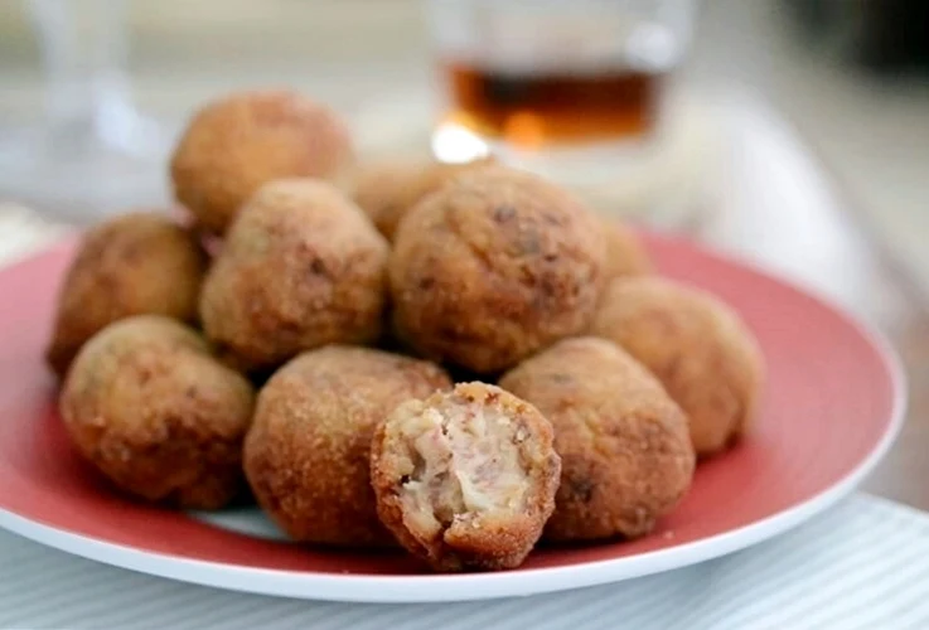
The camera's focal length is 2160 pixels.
The fried croquette at (496, 270) — depth? Use centimeters. No need to be exact. Just the number. Answer: 39
Measure the width of the fried croquette at (496, 270) from the image. Use centimeters. No need to be exact. Just the number. Answer: 4
